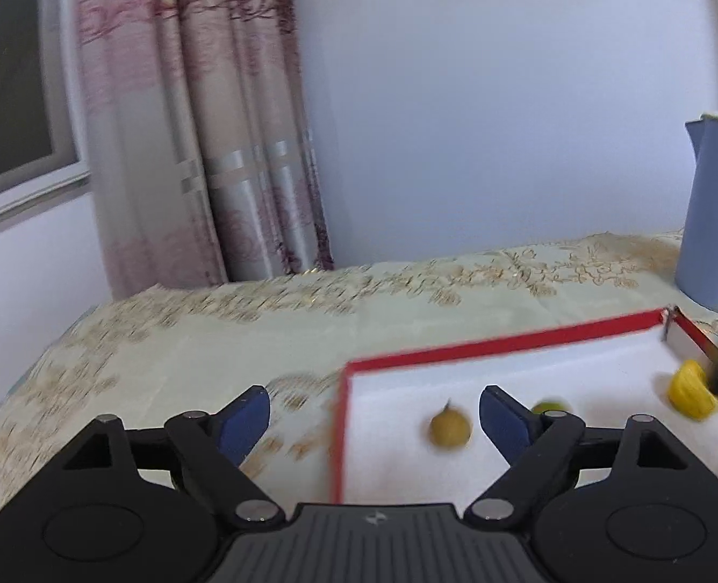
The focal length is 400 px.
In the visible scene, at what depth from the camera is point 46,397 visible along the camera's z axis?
37.3 cm

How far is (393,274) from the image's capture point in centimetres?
53.1

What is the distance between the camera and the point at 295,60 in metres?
1.063

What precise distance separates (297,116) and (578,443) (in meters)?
1.191

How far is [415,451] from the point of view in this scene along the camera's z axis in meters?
0.268

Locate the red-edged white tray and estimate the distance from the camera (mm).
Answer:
(503, 342), 320 mm

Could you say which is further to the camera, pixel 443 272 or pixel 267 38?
pixel 267 38

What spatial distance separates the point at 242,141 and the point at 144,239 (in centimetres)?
29.2

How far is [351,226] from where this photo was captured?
1282mm

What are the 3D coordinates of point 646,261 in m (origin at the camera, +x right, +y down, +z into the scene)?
(0.404, -0.043, 0.463)

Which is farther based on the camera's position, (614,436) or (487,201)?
(487,201)

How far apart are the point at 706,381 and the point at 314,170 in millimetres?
1195

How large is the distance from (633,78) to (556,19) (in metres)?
0.243

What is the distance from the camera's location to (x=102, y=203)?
72.8 cm

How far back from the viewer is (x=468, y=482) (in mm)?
234

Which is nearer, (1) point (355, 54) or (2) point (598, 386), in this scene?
(2) point (598, 386)

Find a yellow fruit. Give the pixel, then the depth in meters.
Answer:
(691, 398), 0.222 meters

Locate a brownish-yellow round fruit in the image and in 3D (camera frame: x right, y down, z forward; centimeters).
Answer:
(450, 427), at (6.1, 9.1, 25.4)

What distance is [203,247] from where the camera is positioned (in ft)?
2.634

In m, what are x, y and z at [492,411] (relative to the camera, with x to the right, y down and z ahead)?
(0.044, 0.040, 0.126)

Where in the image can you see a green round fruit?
(548, 407)
